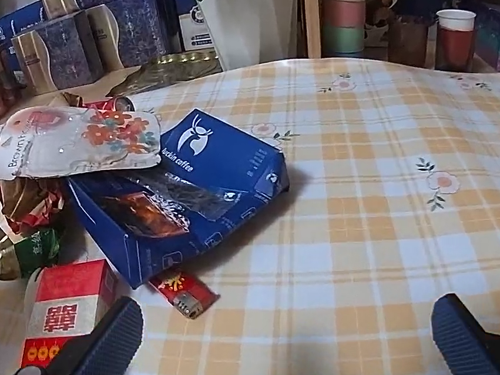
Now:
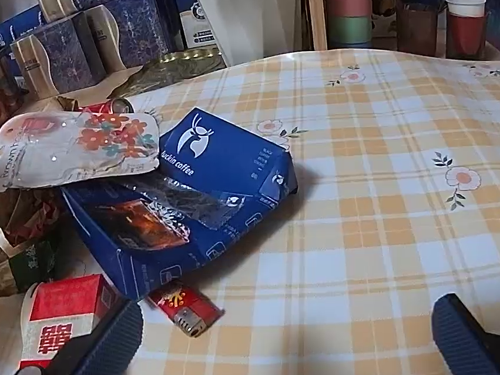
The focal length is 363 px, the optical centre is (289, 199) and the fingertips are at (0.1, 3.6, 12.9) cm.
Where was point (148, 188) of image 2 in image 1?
[150, 182]
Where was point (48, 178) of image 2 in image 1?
[56, 169]
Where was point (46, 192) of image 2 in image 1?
[52, 182]
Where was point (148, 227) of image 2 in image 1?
[151, 217]
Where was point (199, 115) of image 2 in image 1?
[199, 116]
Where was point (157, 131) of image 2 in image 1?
[158, 130]
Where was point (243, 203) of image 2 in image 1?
[239, 198]
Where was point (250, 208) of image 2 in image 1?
[245, 203]
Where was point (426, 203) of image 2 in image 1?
[408, 204]
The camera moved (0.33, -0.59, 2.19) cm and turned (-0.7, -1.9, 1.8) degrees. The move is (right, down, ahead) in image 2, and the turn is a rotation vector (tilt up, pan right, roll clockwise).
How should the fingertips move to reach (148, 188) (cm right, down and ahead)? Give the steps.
Same point in image 1: (150, 182)
Lens distortion: small
Without the rotation = (150, 182) rotated by (0.7, 1.9, -1.8) degrees = (163, 182)
Disparity in x = 163 − 148 = 15 px
Pixels from centre = 163 − 289 = -126 px
Depth = (focal length × move right − pixels from centre × move ahead) / disparity = (363 × 0.33 − (-126) × 2.19) / 15 = (119.79 − (-275.94)) / 15 = 395.73 / 15 = 26.4 cm
Right of the camera ≈ -10.8 cm
Down from the camera ≈ -0.8 cm
From the fingertips = (right, down, depth) − fingertips = (-10.8, -0.8, 26.4) − (0.1, 3.6, 12.9) = (-10.9, -4.4, 13.5) cm
If I closed now, would that point be between the fingertips? no
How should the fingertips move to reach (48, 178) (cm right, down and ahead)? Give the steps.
Same point in image 1: (56, 169)
Lens distortion: too large to triangulate
Depth ≈ 23.2 cm
Right of the camera ≈ -18.3 cm
Down from the camera ≈ -1.6 cm
From the fingertips = (right, down, depth) − fingertips = (-18.3, -1.6, 23.2) − (0.1, 3.6, 12.9) = (-18.4, -5.2, 10.3) cm
If I closed now, would that point be between the fingertips? no
